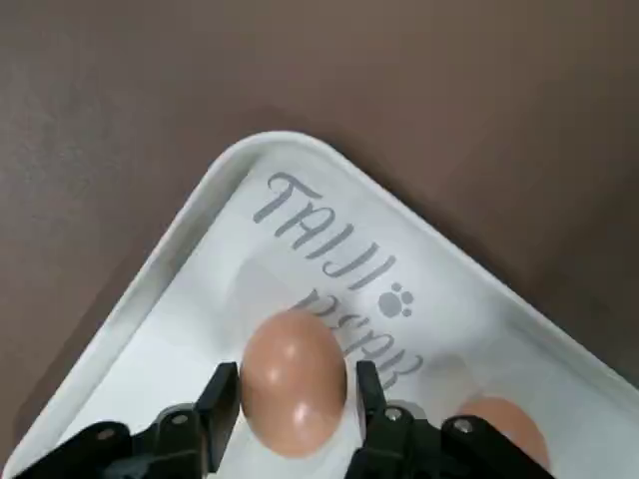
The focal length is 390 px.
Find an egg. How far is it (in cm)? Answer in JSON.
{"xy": [294, 368], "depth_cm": 14.0}
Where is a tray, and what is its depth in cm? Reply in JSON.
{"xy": [406, 303], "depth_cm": 17.1}
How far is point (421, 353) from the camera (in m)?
0.18
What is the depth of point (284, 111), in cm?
15.8
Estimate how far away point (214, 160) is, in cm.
16.1
